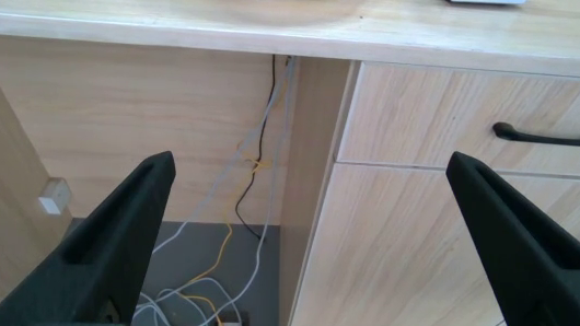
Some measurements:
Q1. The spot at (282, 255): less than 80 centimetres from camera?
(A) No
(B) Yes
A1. A

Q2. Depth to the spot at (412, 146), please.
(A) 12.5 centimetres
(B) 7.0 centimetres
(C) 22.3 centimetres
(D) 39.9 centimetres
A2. D

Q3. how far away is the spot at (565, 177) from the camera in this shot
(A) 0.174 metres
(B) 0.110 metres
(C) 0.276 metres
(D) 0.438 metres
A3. D

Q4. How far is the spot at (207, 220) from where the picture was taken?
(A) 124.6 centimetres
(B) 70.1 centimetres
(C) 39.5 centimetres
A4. A

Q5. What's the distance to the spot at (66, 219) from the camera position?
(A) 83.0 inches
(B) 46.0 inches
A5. B

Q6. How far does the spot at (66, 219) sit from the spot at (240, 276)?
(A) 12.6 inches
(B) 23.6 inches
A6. B

